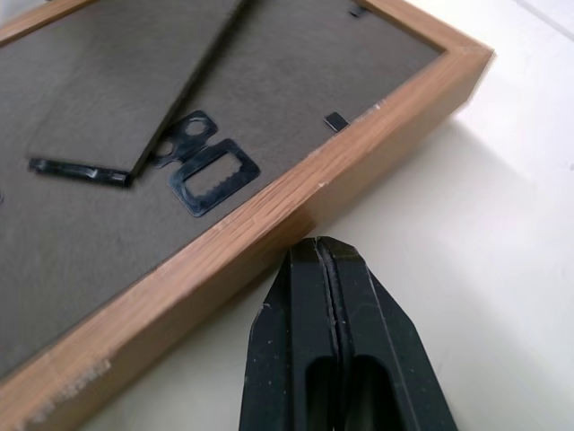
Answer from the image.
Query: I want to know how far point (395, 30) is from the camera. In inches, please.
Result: Approximately 4 inches
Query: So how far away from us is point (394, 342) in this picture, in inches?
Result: Approximately 2 inches
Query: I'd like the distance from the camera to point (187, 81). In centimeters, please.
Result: Approximately 11 centimeters
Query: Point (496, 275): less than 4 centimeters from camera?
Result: No
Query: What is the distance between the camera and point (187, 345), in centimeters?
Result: Approximately 10 centimeters
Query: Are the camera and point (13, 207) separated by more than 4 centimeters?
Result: Yes
